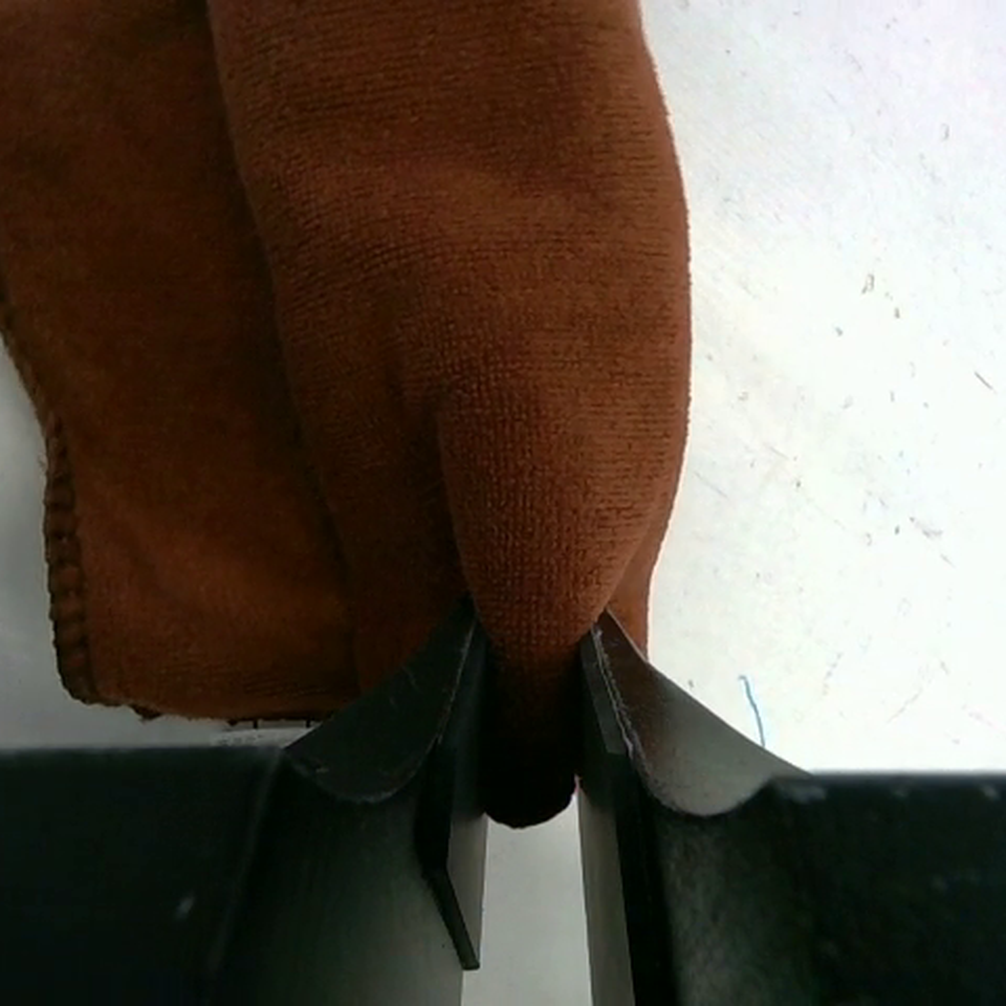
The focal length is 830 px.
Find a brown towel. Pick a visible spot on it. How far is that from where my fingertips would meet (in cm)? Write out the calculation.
Where the fingertips would meet: pixel (533, 615), depth: about 14.9 cm
Brown towel: pixel (330, 267), depth: about 13.4 cm
Forward = object depth - fingertip depth = 13.4 - 14.9 = -1.5 cm
Right of the fingertips: about -3.3 cm
Down from the fingertips: about -5.8 cm
Distance = sqrt(forward^2 + right^2 + down^2) = sqrt((-1.5)^2 + (-3.3)^2 + (-5.8)^2) = 6.8 cm
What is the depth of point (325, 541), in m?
0.158
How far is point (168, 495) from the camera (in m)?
0.154
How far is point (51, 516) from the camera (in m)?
0.146
